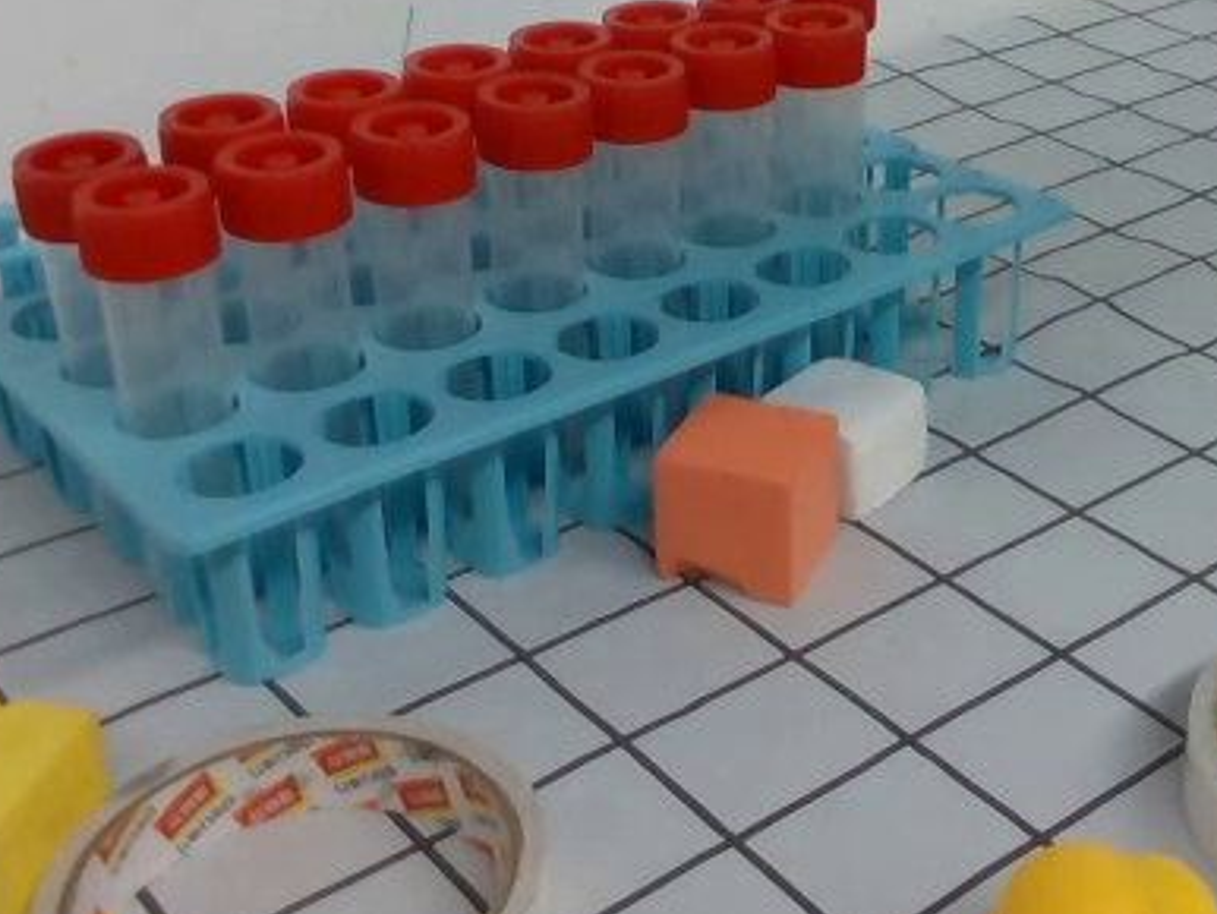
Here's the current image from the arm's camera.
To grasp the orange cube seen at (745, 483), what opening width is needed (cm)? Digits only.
4.9
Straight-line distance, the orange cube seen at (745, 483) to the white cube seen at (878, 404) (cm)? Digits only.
5.6
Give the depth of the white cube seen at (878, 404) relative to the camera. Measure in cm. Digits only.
51.1
